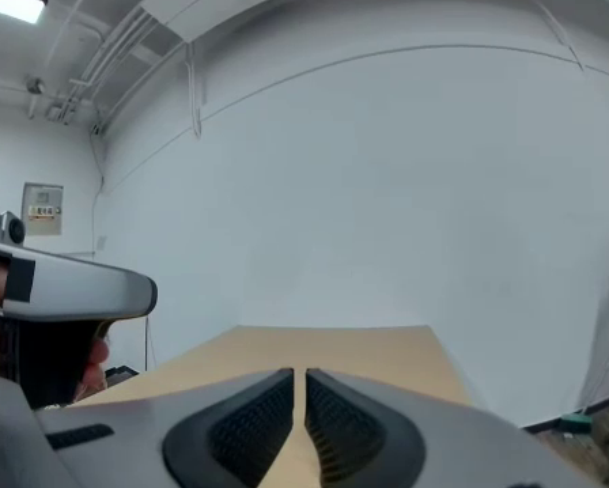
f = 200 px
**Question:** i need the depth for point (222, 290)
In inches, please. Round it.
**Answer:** 42 inches

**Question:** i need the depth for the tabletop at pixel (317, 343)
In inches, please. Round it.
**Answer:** 30 inches

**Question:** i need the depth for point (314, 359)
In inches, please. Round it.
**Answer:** 24 inches

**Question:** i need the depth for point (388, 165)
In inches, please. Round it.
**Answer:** 34 inches

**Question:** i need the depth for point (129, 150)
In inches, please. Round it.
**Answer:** 56 inches

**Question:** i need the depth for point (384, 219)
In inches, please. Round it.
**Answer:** 34 inches

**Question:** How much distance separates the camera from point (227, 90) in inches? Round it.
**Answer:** 44 inches

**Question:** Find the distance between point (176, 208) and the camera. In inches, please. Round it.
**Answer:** 47 inches

